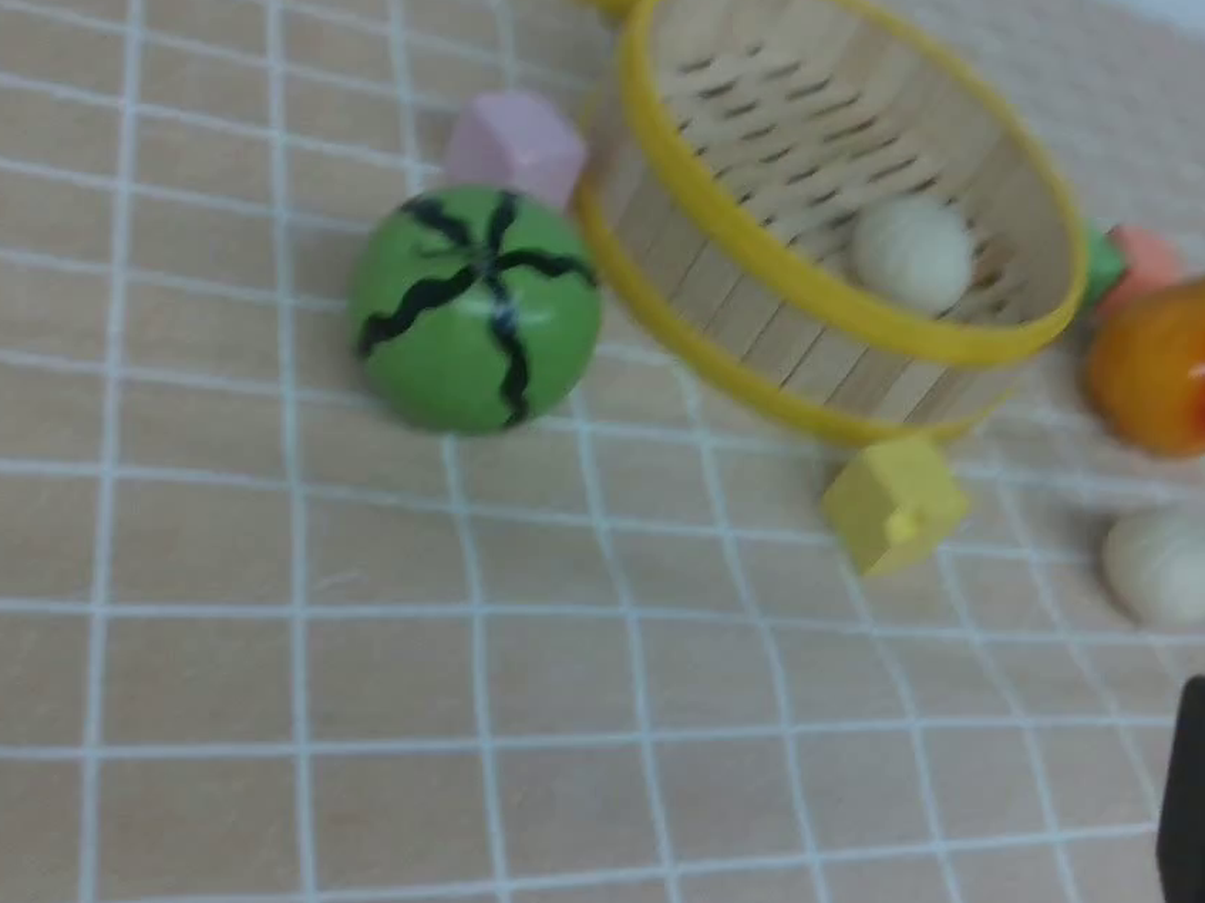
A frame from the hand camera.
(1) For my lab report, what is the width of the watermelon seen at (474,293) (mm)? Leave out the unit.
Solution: 74
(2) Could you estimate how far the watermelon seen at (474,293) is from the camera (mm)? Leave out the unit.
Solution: 367
